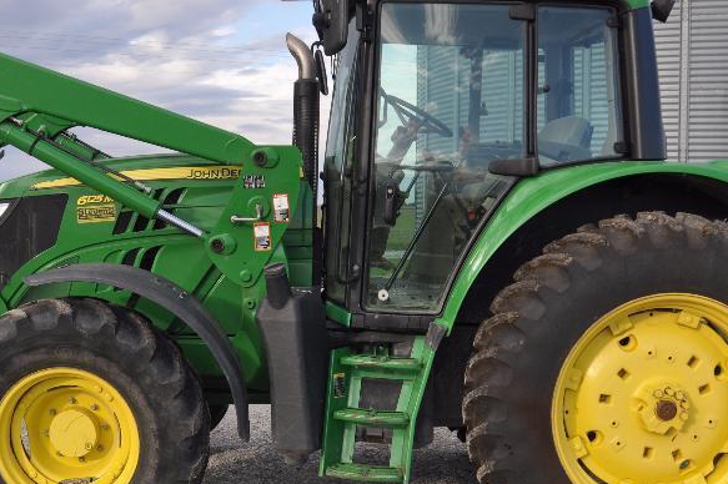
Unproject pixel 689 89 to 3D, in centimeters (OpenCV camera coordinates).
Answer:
(394, -186, 1136)

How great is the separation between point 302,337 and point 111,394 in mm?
817

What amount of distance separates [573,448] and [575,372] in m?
0.30

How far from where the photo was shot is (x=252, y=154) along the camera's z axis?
388 cm

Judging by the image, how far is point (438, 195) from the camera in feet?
12.8

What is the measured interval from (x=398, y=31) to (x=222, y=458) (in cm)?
253

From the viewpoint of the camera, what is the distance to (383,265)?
390 cm

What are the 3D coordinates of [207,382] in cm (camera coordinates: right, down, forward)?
(-73, 66, 409)

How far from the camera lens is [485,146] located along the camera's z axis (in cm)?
390

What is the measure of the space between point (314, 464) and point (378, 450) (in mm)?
417

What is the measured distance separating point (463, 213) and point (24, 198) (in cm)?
204

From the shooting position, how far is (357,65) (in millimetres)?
3865

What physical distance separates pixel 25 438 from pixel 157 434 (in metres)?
0.64

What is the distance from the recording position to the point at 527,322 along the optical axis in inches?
135

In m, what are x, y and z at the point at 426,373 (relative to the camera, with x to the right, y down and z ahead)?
(0.25, 0.54, 3.65)

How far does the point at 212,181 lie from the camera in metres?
4.05

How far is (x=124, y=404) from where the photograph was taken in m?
3.50

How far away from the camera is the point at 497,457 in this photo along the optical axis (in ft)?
11.2
